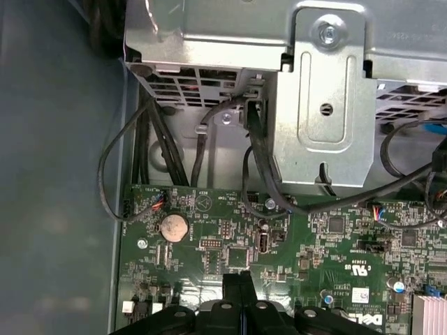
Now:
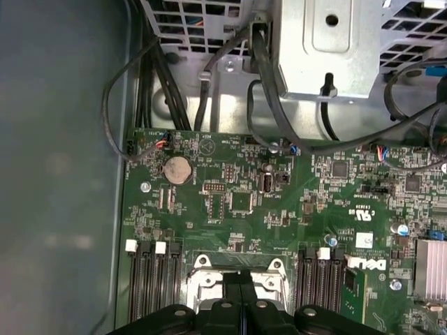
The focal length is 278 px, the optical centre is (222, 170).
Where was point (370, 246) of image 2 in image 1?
[366, 301]
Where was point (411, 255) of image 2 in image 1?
[407, 309]
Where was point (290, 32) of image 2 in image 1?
[285, 122]
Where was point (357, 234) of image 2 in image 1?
[354, 289]
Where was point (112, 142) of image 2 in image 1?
[108, 209]
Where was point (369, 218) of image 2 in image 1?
[365, 273]
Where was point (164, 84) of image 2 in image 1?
[160, 138]
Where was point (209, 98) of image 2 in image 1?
[206, 150]
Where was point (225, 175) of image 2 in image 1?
[221, 231]
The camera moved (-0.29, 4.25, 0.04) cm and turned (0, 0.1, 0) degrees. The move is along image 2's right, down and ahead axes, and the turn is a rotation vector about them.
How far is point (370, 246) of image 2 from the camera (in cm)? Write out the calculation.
In image 1: (366, 301)
Lens distortion: small
With the camera's turn undone = (366, 301) rotated by (0, -0.1, 0) degrees = (365, 301)
Disparity in y = 301 - 246 = 55 px
Pixels from centre = 301 - 170 = 131 px
Depth = (focal length · move down - pixels from centre · move ahead) / disparity = (278 · 4.25 - 131 · 0.04) / 55 = (1181.5 - 5.24) / 55 = 1176.26 / 55 = 21.4 cm
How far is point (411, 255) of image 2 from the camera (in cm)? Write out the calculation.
In image 1: (407, 309)
Lens distortion: small
With the camera's turn undone = (407, 309) rotated by (0, -0.1, 0) degrees = (406, 309)
Disparity in y = 309 - 255 = 54 px
Pixels from centre = 309 - 170 = 139 px
Depth = (focal length · move down - pixels from centre · move ahead) / disparity = (278 · 4.25 - 139 · 0.04) / 54 = (1181.5 - 5.56) / 54 = 1175.94 / 54 = 21.8 cm
